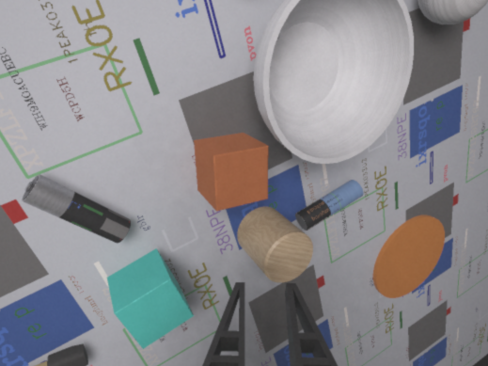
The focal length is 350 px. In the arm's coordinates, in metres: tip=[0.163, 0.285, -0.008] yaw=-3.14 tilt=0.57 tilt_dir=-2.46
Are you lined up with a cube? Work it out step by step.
Cube: pixel (231, 170)
Spot straight below the gripper: (189, 194)
Gap right in the image ≈ 0.013 m
Gap up in the image ≈ 0.024 m
Image right, in the arm's axes = (cos(yaw), sin(yaw)) = (cos(-3.14), sin(-3.14)) = (-1.000, -0.002)
Image up, in the arm's axes = (-sin(yaw), cos(yaw)) = (0.002, -1.000)
Move = gap right · image right + gap up · image up = 0.013 · (-1.000, -0.002) + 0.024 · (0.002, -1.000) = (-0.013, -0.024) m
Goal = tip + move = (0.163, 0.285) + (-0.013, -0.024) = (0.150, 0.261) m
Distance to move = √((-0.013)² + (-0.024)²) = 0.027 m
Lined up (within 0.02 m)? 0.027 ≥ 0.02, so no
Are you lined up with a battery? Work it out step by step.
Battery: pixel (75, 209)
Spot straight below the gripper: (189, 194)
Gap right in the image ≈ -0.061 m
Gap up in the image ≈ 0.009 m (measured parallel to the ground, though from here the point appears below the landing spot)
Image right, in the arm's axes = (cos(yaw), sin(yaw)) = (cos(-3.14), sin(-3.14)) = (-1.000, -0.002)
Image up, in the arm's axes = (-sin(yaw), cos(yaw)) = (0.002, -1.000)
Move = gap right · image right + gap up · image up = -0.061 · (-1.000, -0.002) + 0.009 · (0.002, -1.000) = (0.061, -0.009) m
Goal = tip + move = (0.163, 0.285) + (0.061, -0.009) = (0.224, 0.276) m
Distance to move = √(0.061² + (-0.009)²) = 0.062 m
Lined up (within 0.02 m)? 0.062 ≥ 0.02, so no
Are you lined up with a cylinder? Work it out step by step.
Cylinder: pixel (275, 244)
Spot straight below the gripper: (189, 194)
Gap right in the image ≈ 0.038 m
Gap up in the image ≈ -0.022 m
Image right, in the arm's axes = (cos(yaw), sin(yaw)) = (cos(-3.14), sin(-3.14)) = (-1.000, -0.002)
Image up, in the arm's axes = (-sin(yaw), cos(yaw)) = (0.002, -1.000)
Move = gap right · image right + gap up · image up = 0.038 · (-1.000, -0.002) + (-0.022) · (0.002, -1.000) = (-0.038, 0.022) m
Goal = tip + move = (0.163, 0.285) + (-0.038, 0.022) = (0.125, 0.307) m
Distance to move = √((-0.038)² + 0.022²) = 0.044 m
Lined up (within 0.02 m)? 0.044 ≥ 0.02, so no
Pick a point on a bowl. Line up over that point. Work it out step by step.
Bowl: pixel (335, 64)
Spot straight below the gripper: (189, 194)
Gap right in the image ≈ 0.094 m
Gap up in the image ≈ 0.072 m
Image right, in the arm's axes = (cos(yaw), sin(yaw)) = (cos(-3.14), sin(-3.14)) = (-1.000, -0.002)
Image up, in the arm's axes = (-sin(yaw), cos(yaw)) = (0.002, -1.000)
Move = gap right · image right + gap up · image up = 0.094 · (-1.000, -0.002) + 0.072 · (0.002, -1.000) = (-0.094, -0.072) m
Goal = tip + move = (0.163, 0.285) + (-0.094, -0.072) = (0.069, 0.213) m
Distance to move = √((-0.094)² + (-0.072)²) = 0.118 m
Lined up already (within 0.02 m)? 0.118 ≥ 0.02, so no
